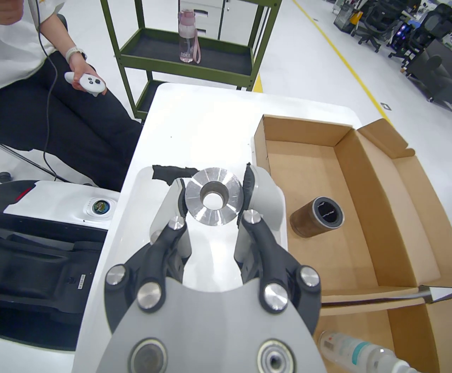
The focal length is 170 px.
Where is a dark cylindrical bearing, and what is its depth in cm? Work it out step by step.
Position in the image: (308, 223)
Opposite edges: (293, 229), (339, 206)
Apparent span = √((339 − 293)² + (229 − 206)²) = 51 px
Physical span ≈ 8.3 cm
Distance = focal length × physical span / apparent span = 170 × 8.3 / 51 = 27.7 cm
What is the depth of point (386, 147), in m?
0.40
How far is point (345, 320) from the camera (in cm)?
23.6
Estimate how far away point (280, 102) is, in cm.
47.4
